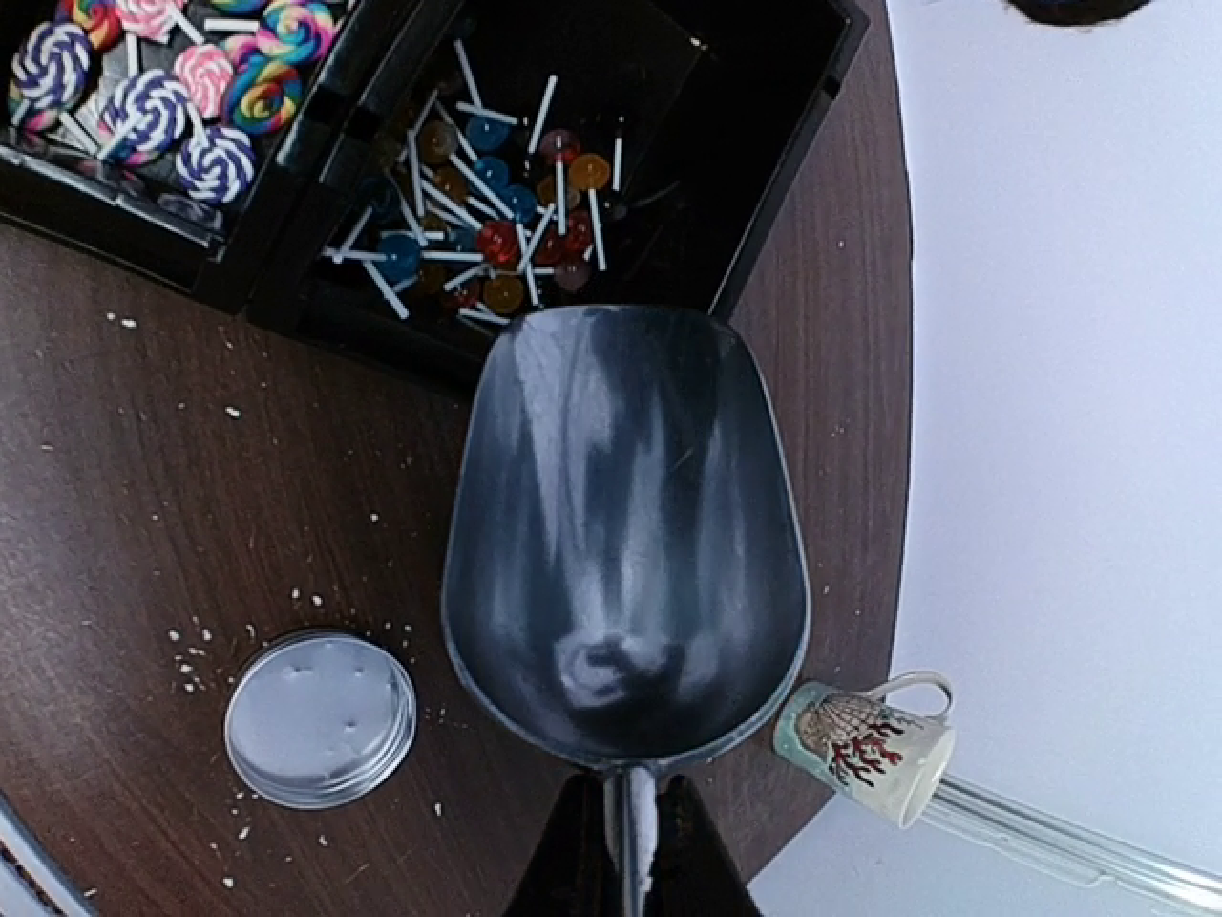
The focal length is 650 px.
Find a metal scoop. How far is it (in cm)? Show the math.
Pixel: (621, 554)
Edges: (442, 611), (810, 611)
Size in the image = 810 - 442 = 368 px
Actual size ~ 6.4 cm
Distance from the camera = focal length * actual size / size in the image = 650 * 6.4 / 368 = 11.3 cm
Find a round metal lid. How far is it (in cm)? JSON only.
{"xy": [319, 719], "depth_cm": 24.3}
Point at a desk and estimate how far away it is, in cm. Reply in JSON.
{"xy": [115, 478], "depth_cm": 17.6}
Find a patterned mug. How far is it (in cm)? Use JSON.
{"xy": [860, 730], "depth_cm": 46.3}
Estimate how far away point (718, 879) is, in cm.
6.2
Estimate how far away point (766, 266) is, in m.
0.390
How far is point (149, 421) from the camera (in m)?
0.182
